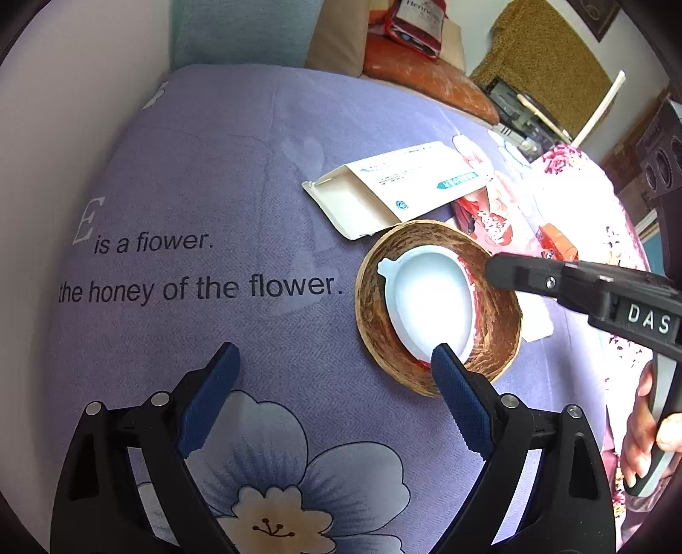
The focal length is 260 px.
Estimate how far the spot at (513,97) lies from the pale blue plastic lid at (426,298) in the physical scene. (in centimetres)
177.1 centimetres.
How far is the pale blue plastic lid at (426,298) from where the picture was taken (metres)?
0.149 metres.
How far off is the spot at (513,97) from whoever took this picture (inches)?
40.6 inches.
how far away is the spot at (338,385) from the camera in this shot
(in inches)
5.1 inches.
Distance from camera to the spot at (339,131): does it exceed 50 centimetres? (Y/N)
N.
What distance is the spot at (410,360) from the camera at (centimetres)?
13.3 centimetres.
